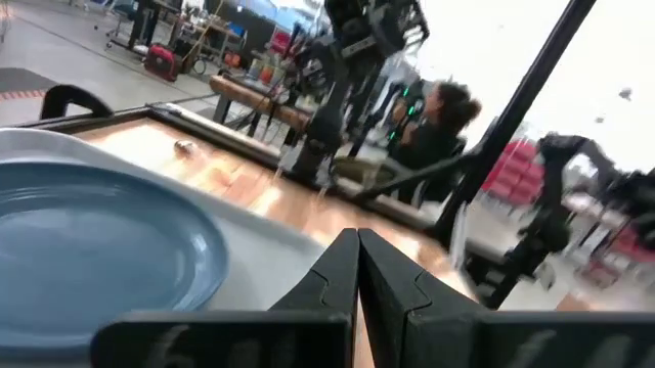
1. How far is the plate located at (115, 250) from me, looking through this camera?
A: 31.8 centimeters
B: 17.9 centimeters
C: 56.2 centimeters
A
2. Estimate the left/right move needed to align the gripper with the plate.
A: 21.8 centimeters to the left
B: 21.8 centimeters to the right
A
